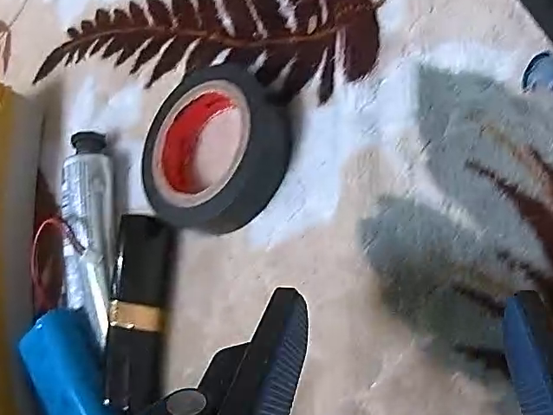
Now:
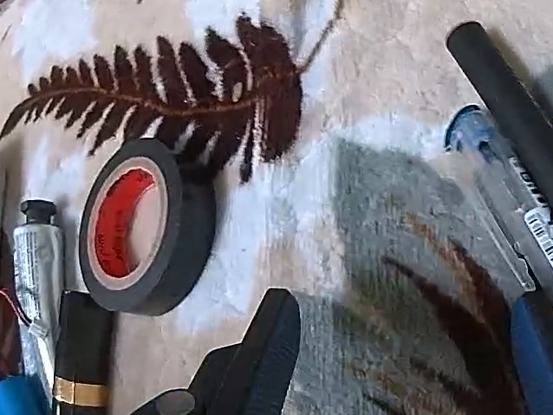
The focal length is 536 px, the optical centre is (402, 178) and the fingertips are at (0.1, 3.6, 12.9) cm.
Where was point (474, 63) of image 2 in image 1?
[536, 4]
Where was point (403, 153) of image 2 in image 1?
[479, 75]
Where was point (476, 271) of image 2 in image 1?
[551, 172]
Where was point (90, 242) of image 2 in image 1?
[156, 163]
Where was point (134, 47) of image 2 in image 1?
out of view
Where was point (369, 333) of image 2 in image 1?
[455, 229]
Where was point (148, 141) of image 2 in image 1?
[221, 68]
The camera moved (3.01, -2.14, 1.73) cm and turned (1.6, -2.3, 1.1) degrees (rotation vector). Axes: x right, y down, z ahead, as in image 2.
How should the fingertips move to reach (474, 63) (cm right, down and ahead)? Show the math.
Match in image 1: (536, 4)
Lens distortion: too large to triangulate
Estimated depth ≈ 13.8 cm
Right of the camera = (x − centre x) × depth / focal length = (474 − 402) × 13.8 / 536 = 1.9 cm
Down from the camera = (y − centre y) × depth / focal length = (63 − 178) × 13.8 / 536 = -3.0 cm
From the fingertips = (right, down, depth) − fingertips = (1.9, -3.0, 13.8) − (0.1, 3.6, 12.9) = (1.8, -6.6, 0.9) cm
Is that point where the fingertips would close? no
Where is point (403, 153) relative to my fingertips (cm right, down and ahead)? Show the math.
Match in image 1: (479, 75)
Lens distortion: small
Without the rotation = (479, 75) rotated by (-1.6, 2.3, -1.1) degrees = (499, 88)
Disparity in x = 499 − 403 = 96 px
Pixels from centre = 499 − 402 = 97 px
Depth = (focal length × move right − pixels from centre × move ahead) / disparity = (536 × 3.01 − 97 × 1.73) / 96 = (1613.36 − 167.81) / 96 = 1445.55 / 96 = 15.1 cm
Right of the camera = (x − centre x) × depth / focal length = (403 − 402) × 15.1 / 536 = 0.0 cm
Down from the camera = (y − centre y) × depth / focal length = (153 − 178) × 15.1 / 536 = -0.7 cm
From the fingertips = (right, down, depth) − fingertips = (0.0, -0.7, 15.1) − (0.1, 3.6, 12.9) = (-0.1, -4.3, 2.2) cm
Is that point where the fingertips would close? no
